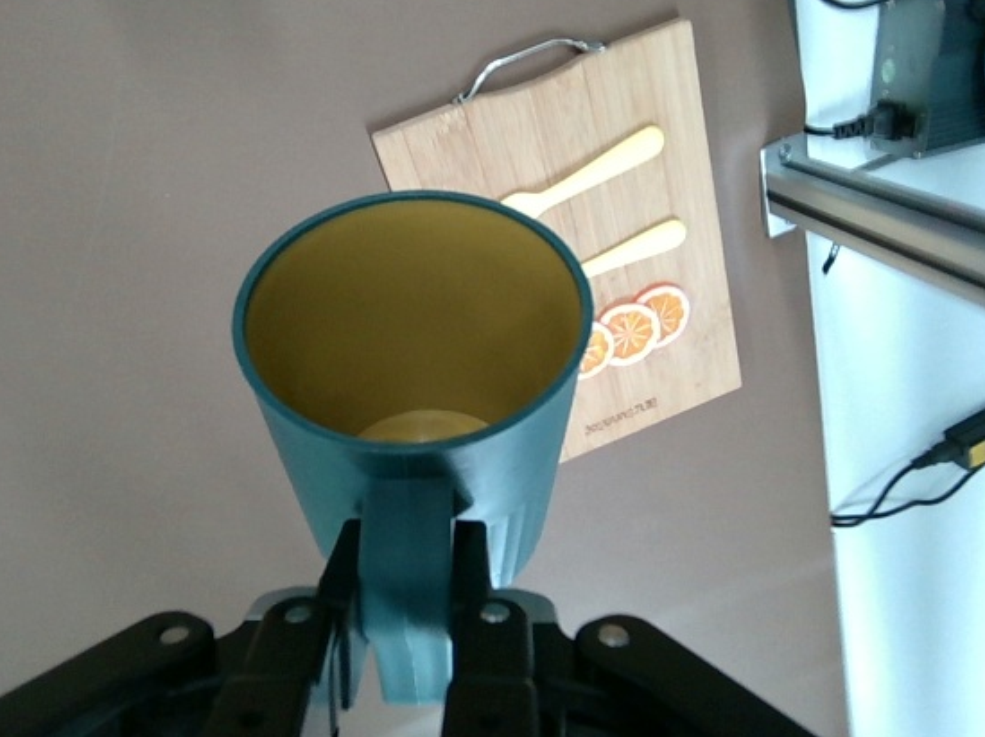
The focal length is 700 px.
(1) Which appears later when sweeping across the photo from left to right, the ribbed teal mug at (411,325) or the handle at (584,47)?
Solution: The handle.
(2) Suppose the camera faces due south. Is the ribbed teal mug at (411,325) on the east or west side of the handle at (584,47)?
Solution: East.
(3) If someone wrongly assumed the ribbed teal mug at (411,325) and the handle at (584,47) were equally far from the camera, would they overestimate or underestimate how big the handle at (584,47) is compared with the ribbed teal mug at (411,325)?
Solution: Underestimate.
